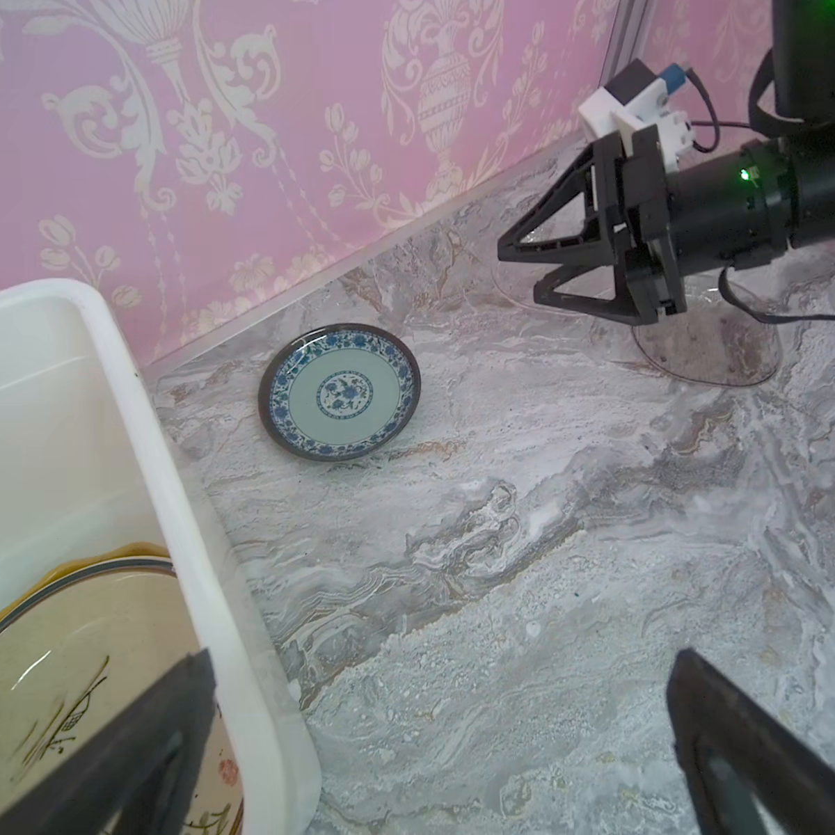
the plastic bin near (116, 339) horizontal side vs hand	left
distance from fingertips to the cream plate near (51, 673)	30.4 centimetres
the plastic bin near (116, 339) along-axis offset from fingertips	18.4 centimetres
